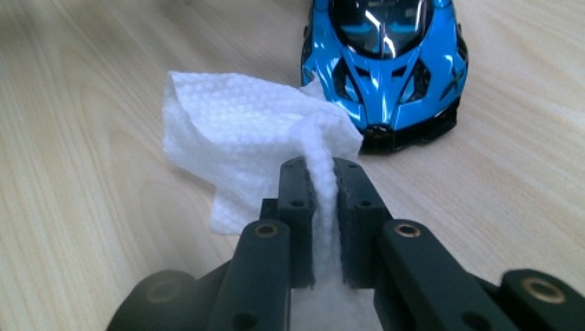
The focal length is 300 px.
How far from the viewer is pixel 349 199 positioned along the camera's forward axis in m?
0.071

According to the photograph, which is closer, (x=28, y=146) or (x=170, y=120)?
(x=170, y=120)

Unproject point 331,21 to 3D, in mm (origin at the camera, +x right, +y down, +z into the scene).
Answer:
(18, -65, 135)

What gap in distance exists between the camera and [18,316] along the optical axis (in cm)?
11.6

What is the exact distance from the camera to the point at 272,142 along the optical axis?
94mm

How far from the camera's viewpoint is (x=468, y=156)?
0.408 feet

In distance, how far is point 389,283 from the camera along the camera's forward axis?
6.2 centimetres

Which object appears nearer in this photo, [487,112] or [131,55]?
[487,112]

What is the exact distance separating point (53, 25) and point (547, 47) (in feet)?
0.951

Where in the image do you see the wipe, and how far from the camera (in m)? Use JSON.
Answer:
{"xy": [242, 145], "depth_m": 0.097}

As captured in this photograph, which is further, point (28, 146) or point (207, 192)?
point (28, 146)

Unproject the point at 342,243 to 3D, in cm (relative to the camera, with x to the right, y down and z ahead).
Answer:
(1.3, 2.0, 7.5)

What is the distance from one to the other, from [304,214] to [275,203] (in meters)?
0.013

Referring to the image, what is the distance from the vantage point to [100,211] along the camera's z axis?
0.132 meters

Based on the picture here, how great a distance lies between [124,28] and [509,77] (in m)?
0.218

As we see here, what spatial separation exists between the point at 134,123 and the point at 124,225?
0.054 metres

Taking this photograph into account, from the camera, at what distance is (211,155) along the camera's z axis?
0.341ft

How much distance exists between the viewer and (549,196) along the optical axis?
0.114 metres
